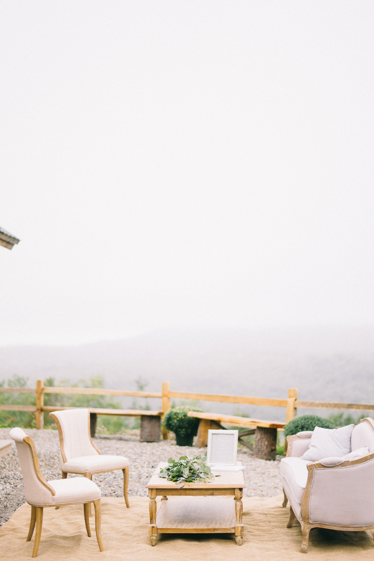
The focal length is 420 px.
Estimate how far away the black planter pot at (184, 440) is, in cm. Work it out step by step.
Edge pixels: (175, 439), (193, 439)
Actual size ≈ 30.5 cm
Size in pixels = 193 - 175 = 18 px
Depth = focal length × actual size / size in pixels = 420 × 30.5 / 18 = 711.7 cm
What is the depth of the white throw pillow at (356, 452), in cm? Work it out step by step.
Edge pixels: (344, 459), (368, 446)
Actual size ≈ 22.0 cm
Size in pixels = √((368 - 344)² + (459 - 446)²) = 27 px
Depth = focal length × actual size / size in pixels = 420 × 22.0 / 27 = 342.2 cm
